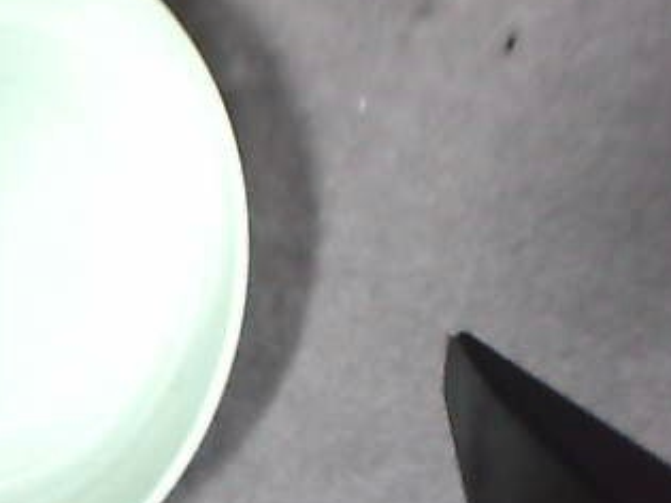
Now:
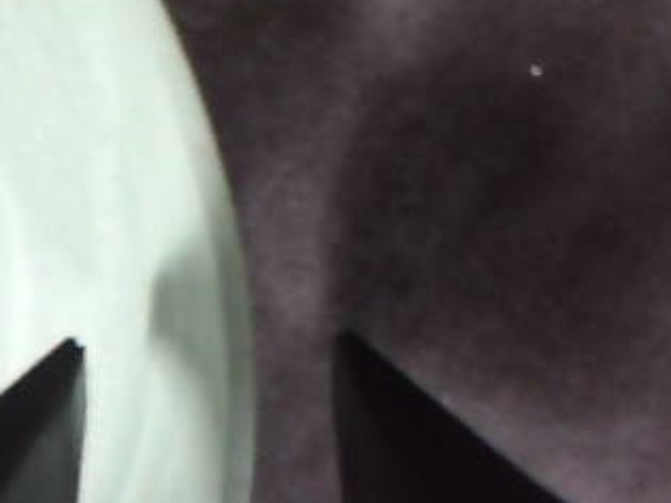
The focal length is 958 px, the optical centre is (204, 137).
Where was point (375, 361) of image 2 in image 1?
on the gripper
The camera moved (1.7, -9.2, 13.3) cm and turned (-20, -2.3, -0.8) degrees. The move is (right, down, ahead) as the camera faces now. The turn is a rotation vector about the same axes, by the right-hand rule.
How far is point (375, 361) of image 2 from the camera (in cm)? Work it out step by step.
In image 1: it moves with the camera, so can't triangulate
Depth ~ 11.1 cm
